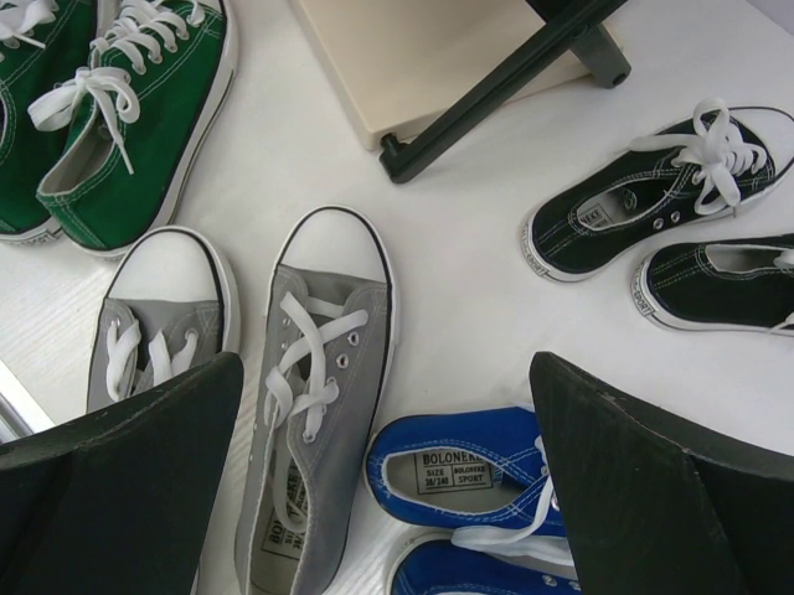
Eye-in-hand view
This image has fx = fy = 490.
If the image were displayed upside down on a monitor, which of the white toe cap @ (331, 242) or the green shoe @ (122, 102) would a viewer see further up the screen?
The white toe cap.
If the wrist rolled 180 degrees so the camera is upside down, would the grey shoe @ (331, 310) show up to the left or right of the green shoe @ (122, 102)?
Left.
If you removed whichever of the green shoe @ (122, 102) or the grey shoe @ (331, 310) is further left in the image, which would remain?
The grey shoe.
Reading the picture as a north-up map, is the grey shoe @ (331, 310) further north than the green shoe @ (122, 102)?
No.
